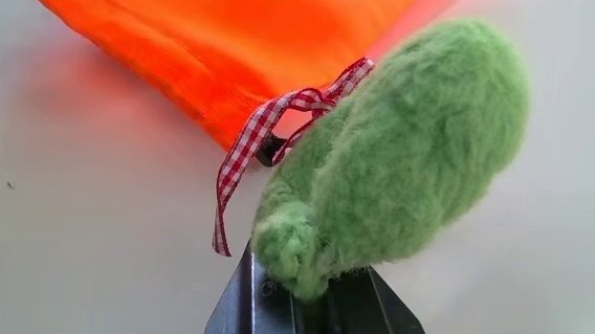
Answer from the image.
1. what is distance of the green felt charm to the camera
Approximately 59 mm
2. Sanity check: how long is the green felt charm really?
Approximately 50 mm
